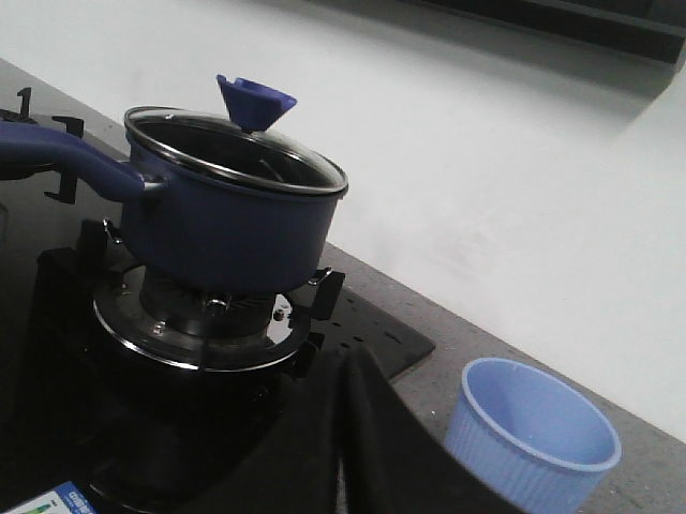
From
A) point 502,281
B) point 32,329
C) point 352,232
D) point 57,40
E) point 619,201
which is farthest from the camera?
point 57,40

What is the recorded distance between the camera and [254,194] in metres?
0.335

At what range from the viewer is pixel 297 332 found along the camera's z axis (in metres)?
0.451

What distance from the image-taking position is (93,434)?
0.308 meters

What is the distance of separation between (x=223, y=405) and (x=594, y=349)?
373 millimetres

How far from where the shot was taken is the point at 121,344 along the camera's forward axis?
382 mm

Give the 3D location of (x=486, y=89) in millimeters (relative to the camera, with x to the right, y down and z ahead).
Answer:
(152, -161, 551)

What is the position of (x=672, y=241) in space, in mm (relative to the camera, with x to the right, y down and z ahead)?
(299, -3, 479)

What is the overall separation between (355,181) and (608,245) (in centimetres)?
29.2

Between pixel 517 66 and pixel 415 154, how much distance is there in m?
0.139

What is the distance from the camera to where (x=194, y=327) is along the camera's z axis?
390mm

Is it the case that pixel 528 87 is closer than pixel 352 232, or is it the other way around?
pixel 528 87

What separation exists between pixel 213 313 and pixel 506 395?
0.672 feet

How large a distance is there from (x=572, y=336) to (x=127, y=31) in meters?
0.805

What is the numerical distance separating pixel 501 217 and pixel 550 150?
0.272 ft

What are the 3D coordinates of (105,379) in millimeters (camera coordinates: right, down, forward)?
(-154, 89, 350)

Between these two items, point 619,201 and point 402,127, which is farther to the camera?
point 402,127

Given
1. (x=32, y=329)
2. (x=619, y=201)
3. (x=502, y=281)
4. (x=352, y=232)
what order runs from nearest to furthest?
(x=32, y=329)
(x=619, y=201)
(x=502, y=281)
(x=352, y=232)

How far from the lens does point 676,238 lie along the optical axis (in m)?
0.477

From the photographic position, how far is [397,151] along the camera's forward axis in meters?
0.619

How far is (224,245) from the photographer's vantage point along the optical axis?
1.149ft

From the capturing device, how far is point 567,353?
544 mm

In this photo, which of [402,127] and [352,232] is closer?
[402,127]
